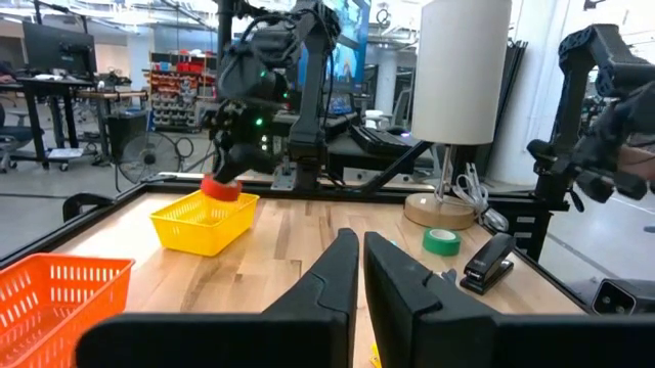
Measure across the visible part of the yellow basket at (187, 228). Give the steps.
True size ≈ 14.9 cm
Edge pixels: (152, 219), (250, 226)
Size in the image = √((250 - 152)² + (226 - 219)²) = 98 px
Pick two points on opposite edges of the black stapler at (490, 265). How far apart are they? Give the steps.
True size ≈ 4.6 cm
Edge pixels: (477, 252), (501, 276)
Size in the image = √((501 - 477)² + (276 - 252)²) = 34 px
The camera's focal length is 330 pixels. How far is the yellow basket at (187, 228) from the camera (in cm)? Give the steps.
Distance from the camera = focal length · true size / size in the image = 330 · 14.9 / 98 = 50.2 cm
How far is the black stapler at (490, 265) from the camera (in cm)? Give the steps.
Distance from the camera = focal length · true size / size in the image = 330 · 4.6 / 34 = 44.6 cm
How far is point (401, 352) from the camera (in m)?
0.066
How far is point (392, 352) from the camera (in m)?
0.073
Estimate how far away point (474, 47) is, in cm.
53.0
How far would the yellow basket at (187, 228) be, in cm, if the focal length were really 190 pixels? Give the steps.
Distance from the camera = focal length · true size / size in the image = 190 · 14.9 / 98 = 28.9 cm
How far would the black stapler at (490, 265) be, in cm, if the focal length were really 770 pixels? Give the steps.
Distance from the camera = focal length · true size / size in the image = 770 · 4.6 / 34 = 104.2 cm
